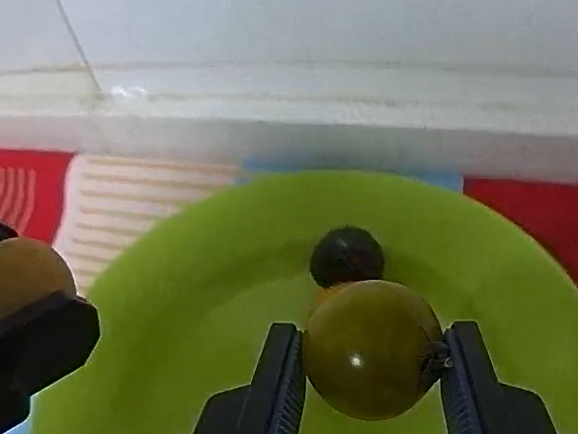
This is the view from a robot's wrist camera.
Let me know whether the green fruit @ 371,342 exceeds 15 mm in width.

Yes.

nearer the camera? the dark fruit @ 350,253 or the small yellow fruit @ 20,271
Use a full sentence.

Comparing the dark fruit @ 350,253 with the small yellow fruit @ 20,271, the nearer to the camera is the small yellow fruit.

